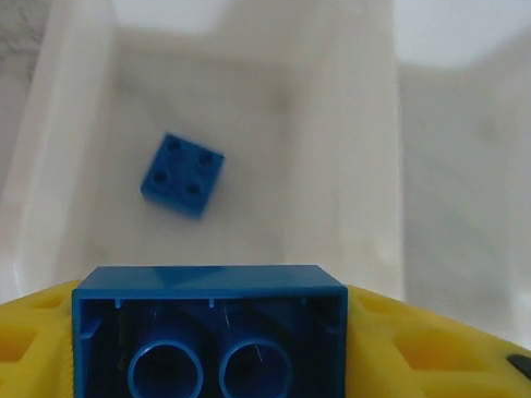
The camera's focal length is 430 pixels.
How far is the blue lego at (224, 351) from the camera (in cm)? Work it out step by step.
Real size ≈ 4.2 cm
Edge pixels: (74, 351), (345, 351)
Size in the image = 345 - 74 = 271 px
Distance from the camera = focal length × real size / size in the image = 430 × 4.2 / 271 = 6.7 cm
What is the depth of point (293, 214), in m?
0.220
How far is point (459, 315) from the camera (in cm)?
21.1
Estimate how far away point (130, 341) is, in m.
0.082
